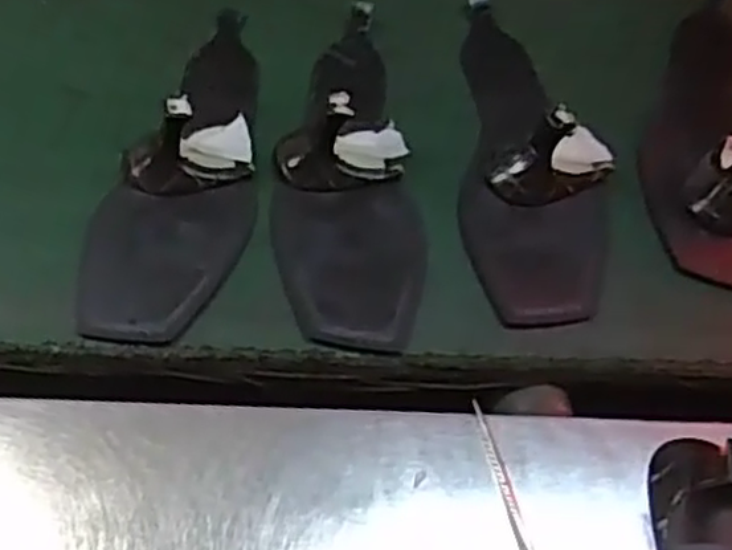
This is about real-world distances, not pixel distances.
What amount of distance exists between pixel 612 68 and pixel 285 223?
261 mm

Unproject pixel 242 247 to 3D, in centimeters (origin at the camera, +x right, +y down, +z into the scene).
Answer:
(-6.9, -1.6, 51.3)

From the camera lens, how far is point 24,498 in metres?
0.401

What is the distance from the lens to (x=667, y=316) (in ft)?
1.733

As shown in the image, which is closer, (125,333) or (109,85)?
(125,333)

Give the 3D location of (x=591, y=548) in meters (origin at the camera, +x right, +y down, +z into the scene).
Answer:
(0.101, 0.123, 0.423)

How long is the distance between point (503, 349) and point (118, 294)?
210 mm

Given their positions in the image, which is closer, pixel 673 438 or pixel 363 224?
pixel 673 438

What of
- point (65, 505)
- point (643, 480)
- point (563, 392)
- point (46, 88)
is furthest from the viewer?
point (46, 88)

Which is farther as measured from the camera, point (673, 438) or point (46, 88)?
point (46, 88)

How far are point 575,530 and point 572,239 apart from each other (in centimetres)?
18.3

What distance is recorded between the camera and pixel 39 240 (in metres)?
0.504

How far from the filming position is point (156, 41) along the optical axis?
0.598 metres

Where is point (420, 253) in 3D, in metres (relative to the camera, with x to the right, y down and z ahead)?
(0.031, -0.012, 0.528)

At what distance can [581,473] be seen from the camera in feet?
1.453

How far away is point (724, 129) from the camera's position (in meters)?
0.614

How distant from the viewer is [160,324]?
48.3cm

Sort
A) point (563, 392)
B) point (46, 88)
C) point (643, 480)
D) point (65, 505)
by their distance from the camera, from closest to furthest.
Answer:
point (65, 505)
point (643, 480)
point (563, 392)
point (46, 88)

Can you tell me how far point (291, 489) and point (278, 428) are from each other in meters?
0.032

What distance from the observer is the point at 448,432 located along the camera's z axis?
0.445 metres

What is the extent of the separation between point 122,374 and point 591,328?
0.255 metres

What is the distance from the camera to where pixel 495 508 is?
0.427 metres

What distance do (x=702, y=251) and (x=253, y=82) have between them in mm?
294
